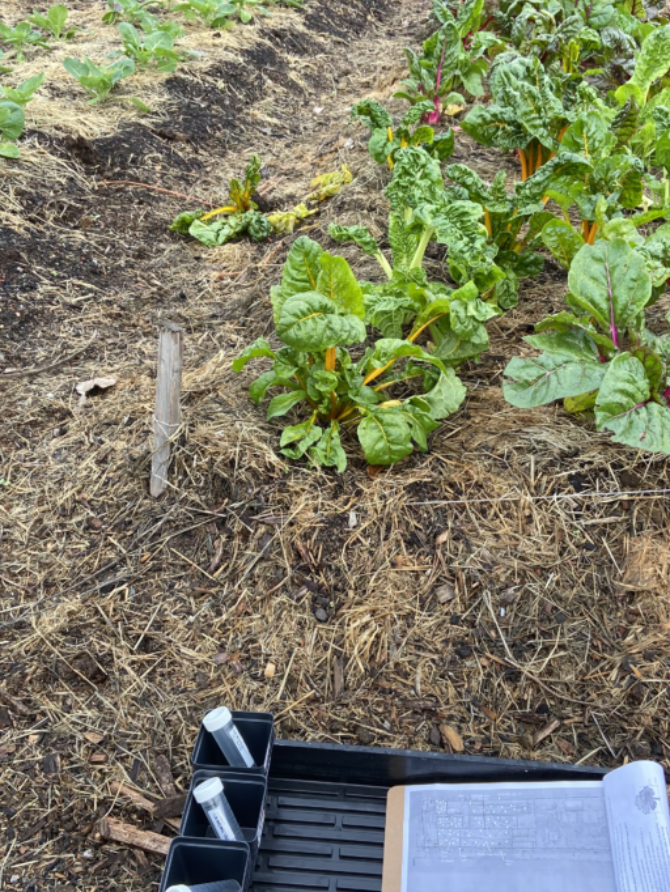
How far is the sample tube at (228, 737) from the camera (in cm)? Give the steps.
Edges: (217, 707), (247, 767)
Real size ≈ 14.0 cm
Size in pixels = √((247 - 217)² + (767 - 707)²) = 67 px
Focal length ≈ 810 px
Depth = focal length · real size / size in pixels = 810 · 14.0 / 67 = 169.3 cm
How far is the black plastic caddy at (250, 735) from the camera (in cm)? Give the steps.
Edges: (194, 744), (272, 744)
Real size ≈ 17.2 cm
Size in pixels = 272 - 194 = 78 px
Depth = focal length · real size / size in pixels = 810 · 17.2 / 78 = 178.6 cm
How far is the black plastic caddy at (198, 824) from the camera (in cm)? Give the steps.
Edges: (185, 801), (264, 819)
Real size ≈ 17.3 cm
Size in pixels = √((264 - 185)² + (819 - 801)²) = 81 px
Depth = focal length · real size / size in pixels = 810 · 17.3 / 81 = 173.0 cm
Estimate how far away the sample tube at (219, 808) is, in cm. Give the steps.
Edges: (206, 779), (230, 841)
Real size ≈ 13.1 cm
Size in pixels = √((230 - 206)² + (841 - 779)²) = 66 px
Depth = focal length · real size / size in pixels = 810 · 13.1 / 66 = 160.8 cm
